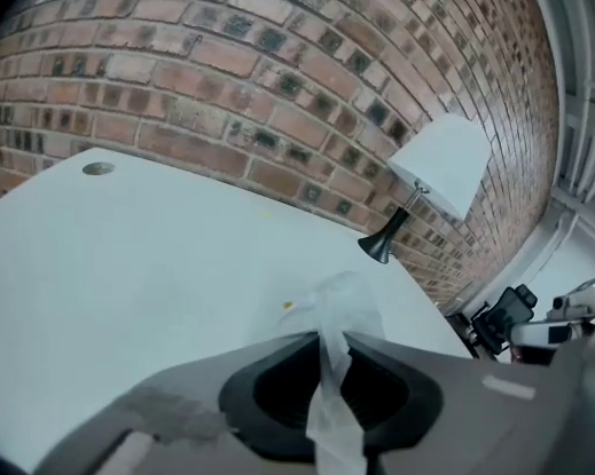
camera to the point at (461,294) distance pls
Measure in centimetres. Roughly 79.6 cm
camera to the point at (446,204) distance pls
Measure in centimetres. Roughly 26.4 cm
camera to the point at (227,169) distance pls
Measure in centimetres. Roughly 34.5 cm
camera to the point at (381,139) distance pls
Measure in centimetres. Roughly 35.5 cm
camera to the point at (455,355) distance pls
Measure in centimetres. Roughly 19.8 cm
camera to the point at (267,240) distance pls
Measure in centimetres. Roughly 25.8 cm
